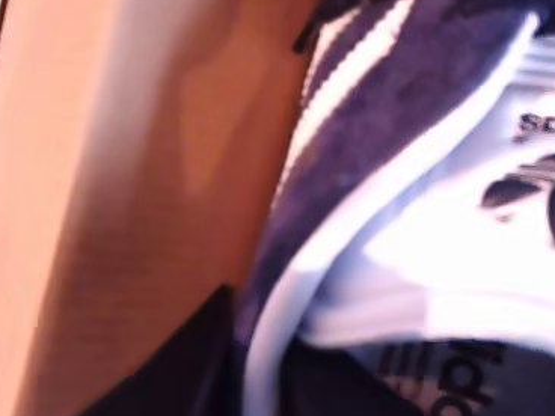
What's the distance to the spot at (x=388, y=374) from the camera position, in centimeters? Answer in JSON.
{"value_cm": 10.4}
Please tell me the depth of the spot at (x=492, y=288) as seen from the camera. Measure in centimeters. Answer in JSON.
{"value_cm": 8.6}
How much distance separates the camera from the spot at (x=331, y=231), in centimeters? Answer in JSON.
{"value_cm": 9.3}
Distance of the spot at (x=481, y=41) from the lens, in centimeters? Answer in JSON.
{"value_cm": 9.7}
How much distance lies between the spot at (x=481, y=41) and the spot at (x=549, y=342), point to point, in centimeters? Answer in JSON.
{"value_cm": 4.2}
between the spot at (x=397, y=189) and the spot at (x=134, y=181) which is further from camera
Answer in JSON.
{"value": "spot at (x=134, y=181)"}
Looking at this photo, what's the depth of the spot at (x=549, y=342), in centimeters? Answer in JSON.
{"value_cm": 8.2}
